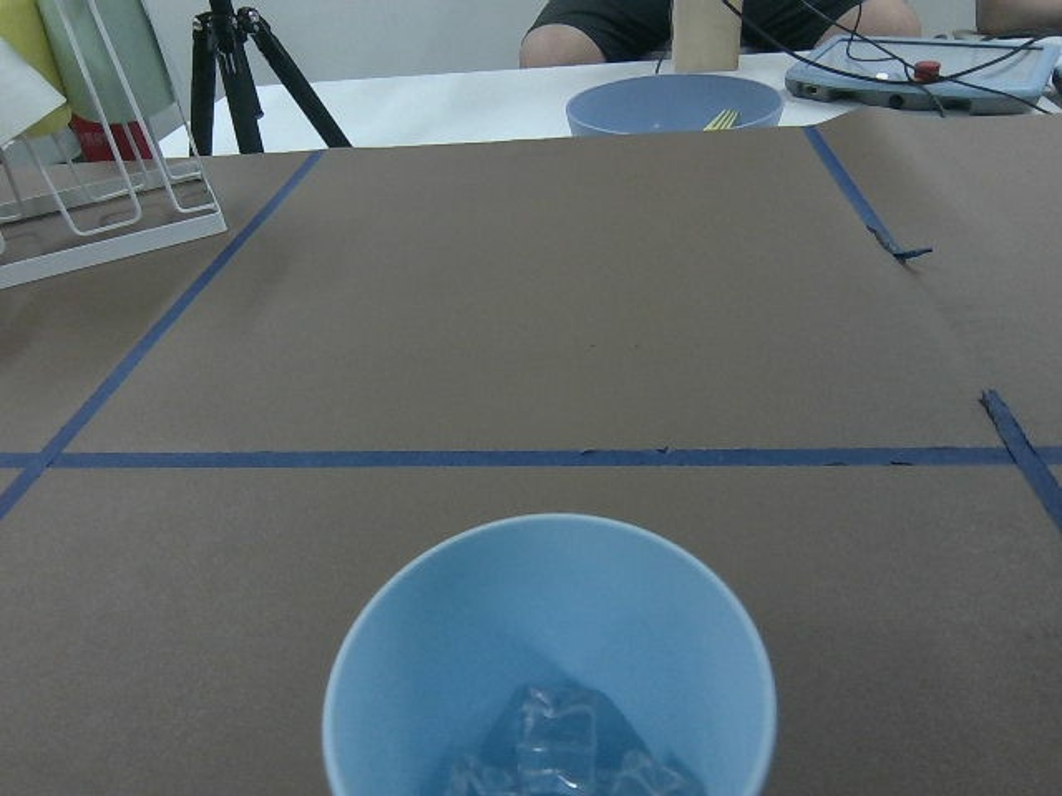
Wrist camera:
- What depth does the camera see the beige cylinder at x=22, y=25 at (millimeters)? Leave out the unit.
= 465
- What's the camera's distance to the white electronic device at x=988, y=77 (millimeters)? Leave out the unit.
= 915
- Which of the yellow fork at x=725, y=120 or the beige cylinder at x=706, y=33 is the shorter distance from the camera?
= yellow fork
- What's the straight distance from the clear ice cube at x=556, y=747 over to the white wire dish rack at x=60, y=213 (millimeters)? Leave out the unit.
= 574
